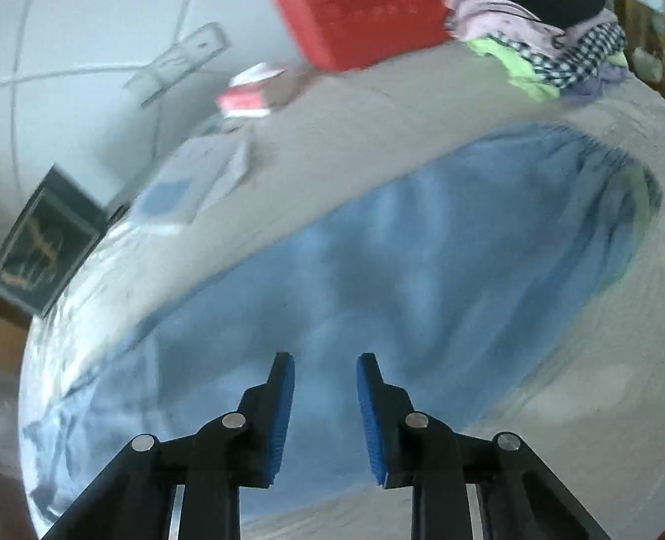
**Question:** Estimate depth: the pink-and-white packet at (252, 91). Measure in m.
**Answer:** Approx. 0.391 meters.

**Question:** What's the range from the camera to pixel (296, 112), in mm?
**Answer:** Approx. 402 millimeters.

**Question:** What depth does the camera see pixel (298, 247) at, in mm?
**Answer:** Approx. 252 millimeters.

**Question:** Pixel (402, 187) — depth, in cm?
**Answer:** Approx. 23.3 centimeters.

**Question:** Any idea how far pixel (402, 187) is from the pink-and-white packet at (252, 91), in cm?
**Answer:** Approx. 30.8 centimeters.

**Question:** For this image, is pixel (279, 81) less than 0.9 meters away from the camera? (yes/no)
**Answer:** Yes.

